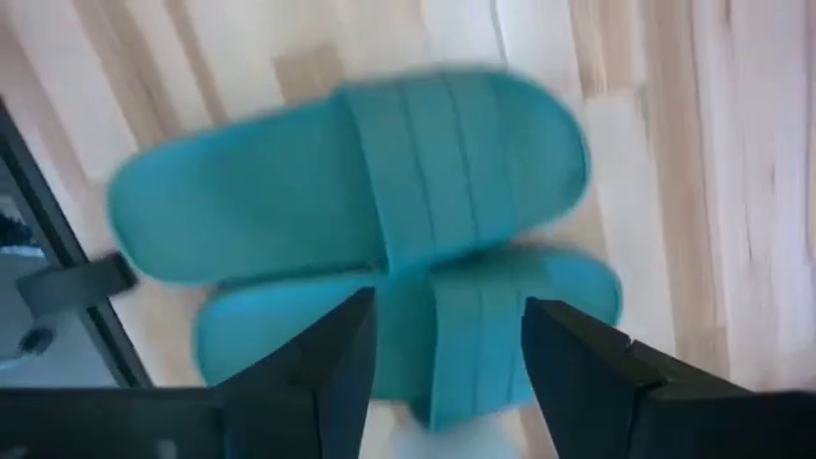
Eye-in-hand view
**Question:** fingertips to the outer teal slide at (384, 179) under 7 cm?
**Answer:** No

